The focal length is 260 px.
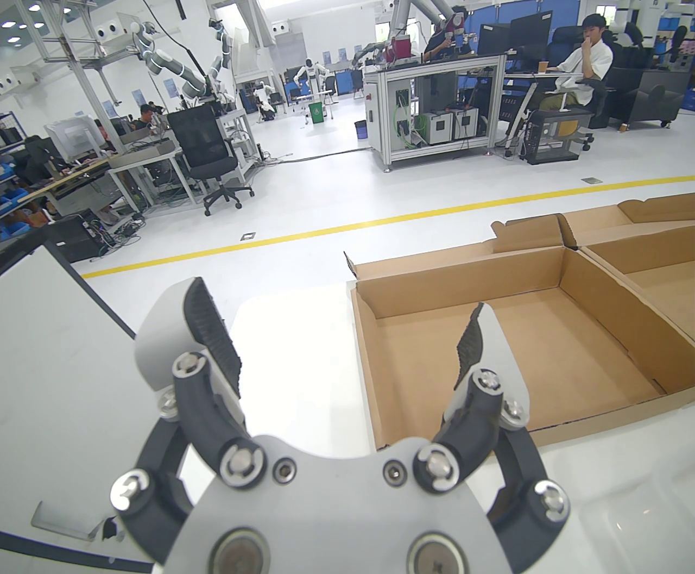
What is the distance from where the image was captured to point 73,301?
419 mm

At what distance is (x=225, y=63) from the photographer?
3427mm

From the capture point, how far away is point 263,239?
217.8cm

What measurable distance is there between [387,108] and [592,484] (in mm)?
3023

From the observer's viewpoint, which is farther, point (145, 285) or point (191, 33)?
point (191, 33)

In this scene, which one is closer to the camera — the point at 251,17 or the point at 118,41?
the point at 118,41

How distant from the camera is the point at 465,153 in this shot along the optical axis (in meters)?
2.91

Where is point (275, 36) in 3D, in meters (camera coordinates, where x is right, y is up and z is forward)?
(-1.312, 5.197, 5.010)

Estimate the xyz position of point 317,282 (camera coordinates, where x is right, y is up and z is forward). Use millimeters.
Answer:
(-135, 51, 1645)

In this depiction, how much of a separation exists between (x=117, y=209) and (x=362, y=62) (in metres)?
4.03

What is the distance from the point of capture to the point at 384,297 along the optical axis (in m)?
0.39

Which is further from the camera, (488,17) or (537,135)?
(488,17)

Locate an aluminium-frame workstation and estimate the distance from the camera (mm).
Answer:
[422,97], 2707 mm

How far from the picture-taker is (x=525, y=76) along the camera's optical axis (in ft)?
7.08

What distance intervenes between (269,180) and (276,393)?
346.4 cm

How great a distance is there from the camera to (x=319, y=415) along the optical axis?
31.7 cm

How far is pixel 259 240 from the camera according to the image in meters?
2.19

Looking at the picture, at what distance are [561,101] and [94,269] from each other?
15.873 feet
